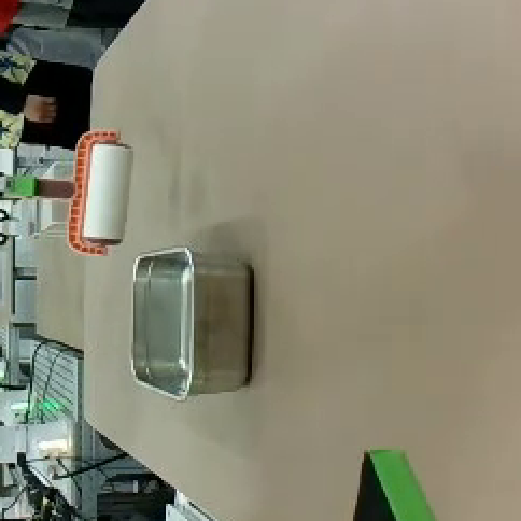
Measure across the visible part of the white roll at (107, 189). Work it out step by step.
Physical size ≈ 10.2 cm
Opposite edges: (103, 241), (112, 144)
Apparent size = √((112 − 103)² + (241 − 144)²) = 97 px
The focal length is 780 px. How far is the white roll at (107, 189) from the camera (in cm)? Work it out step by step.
Distance = focal length × physical size / apparent size = 780 × 10.2 / 97 = 82.0 cm
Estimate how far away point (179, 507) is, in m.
1.19
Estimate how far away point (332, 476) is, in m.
0.50
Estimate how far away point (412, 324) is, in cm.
42.7
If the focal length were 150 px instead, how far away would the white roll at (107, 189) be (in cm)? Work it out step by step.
Distance = focal length × physical size / apparent size = 150 × 10.2 / 97 = 15.8 cm
